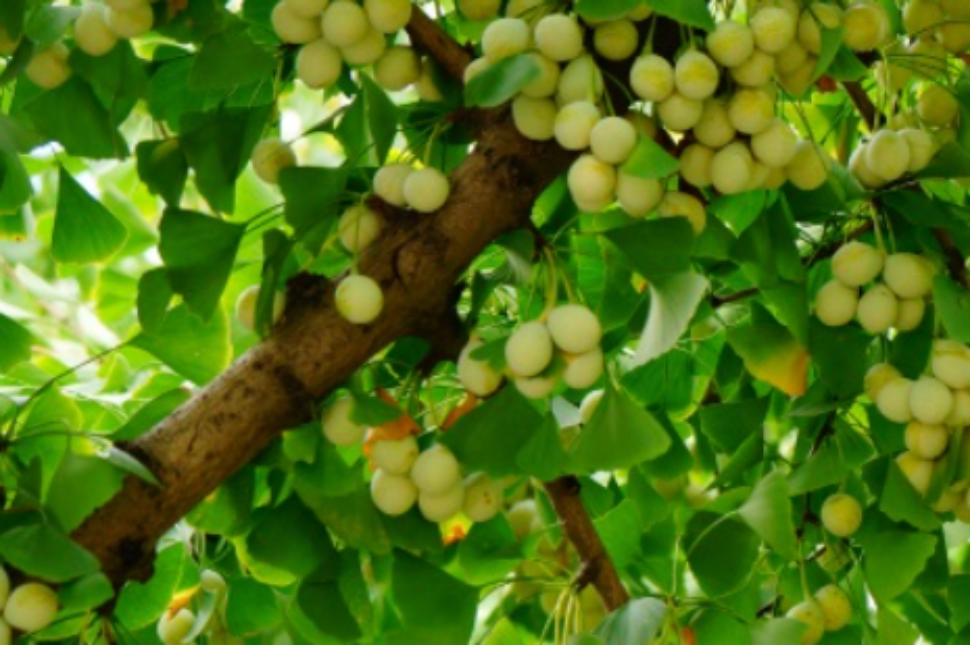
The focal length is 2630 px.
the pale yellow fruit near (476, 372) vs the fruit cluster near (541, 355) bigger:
The fruit cluster
